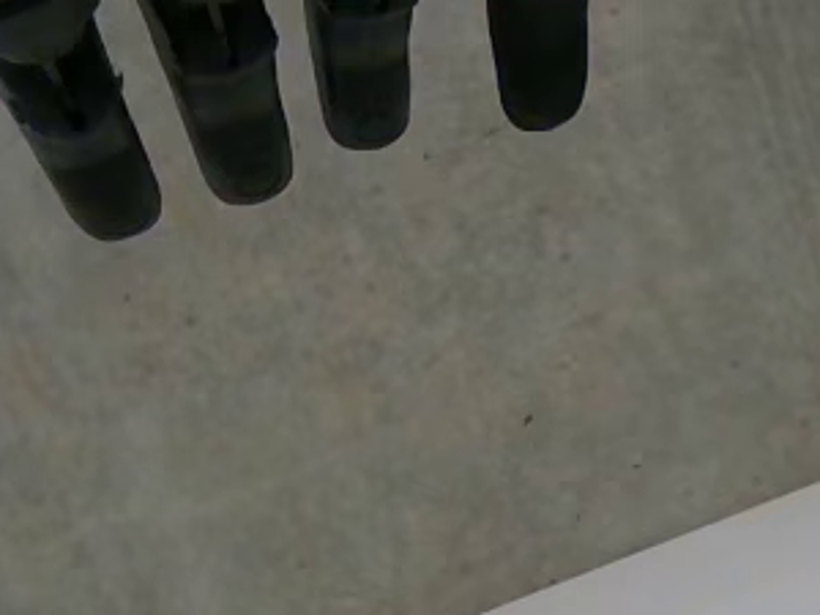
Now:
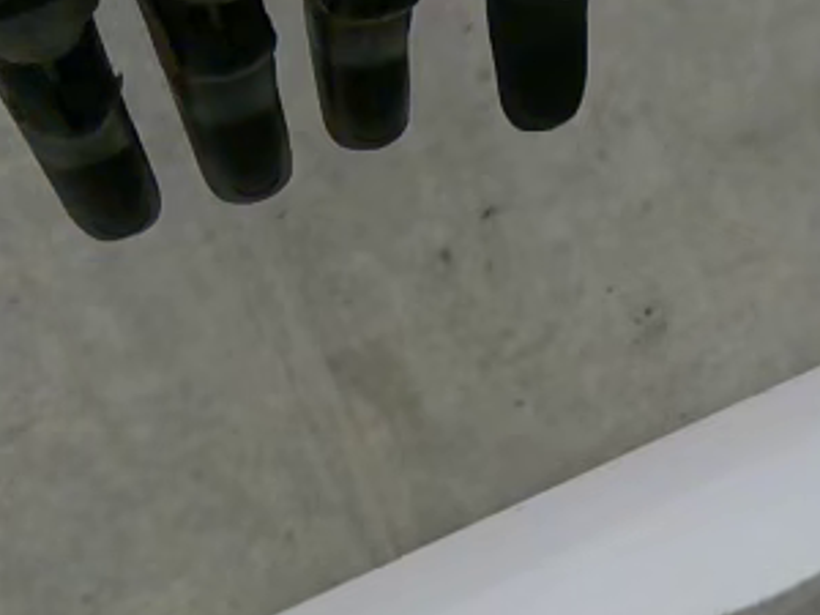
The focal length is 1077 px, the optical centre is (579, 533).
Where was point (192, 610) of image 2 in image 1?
[720, 483]
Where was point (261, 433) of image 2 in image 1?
[790, 327]
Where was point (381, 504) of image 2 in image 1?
out of view
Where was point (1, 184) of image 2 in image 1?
[600, 100]
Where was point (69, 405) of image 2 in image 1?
[638, 296]
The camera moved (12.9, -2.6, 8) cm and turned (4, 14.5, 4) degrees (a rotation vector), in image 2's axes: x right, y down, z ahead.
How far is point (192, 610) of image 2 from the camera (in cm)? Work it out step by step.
In image 1: (720, 483)
Lens distortion: small
Without the rotation = (720, 483) rotated by (-4, -14.5, -4) degrees = (445, 558)
Parallax in x = 445 - 192 = 253 px
Pixels from centre = 445 - 579 = -134 px
Depth = (focal length * move right - pixels from centre * move ahead) / parallax = (1077 * 12.9 - (-134) * 8) / 253 = (13893.3 - (-1072)) / 253 = 14965.3 / 253 = 59.2 cm
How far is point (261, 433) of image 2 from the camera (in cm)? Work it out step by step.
In image 1: (790, 327)
Lens distortion: small
Without the rotation = (790, 327) rotated by (-4, -14.5, -4) degrees = (502, 403)
Parallax in x = 502 - 261 = 241 px
Pixels from centre = 502 - 579 = -77 px
Depth = (focal length * move right - pixels from centre * move ahead) / parallax = (1077 * 12.9 - (-77) * 8) / 241 = (13893.3 - (-616)) / 241 = 14509.3 / 241 = 60.2 cm
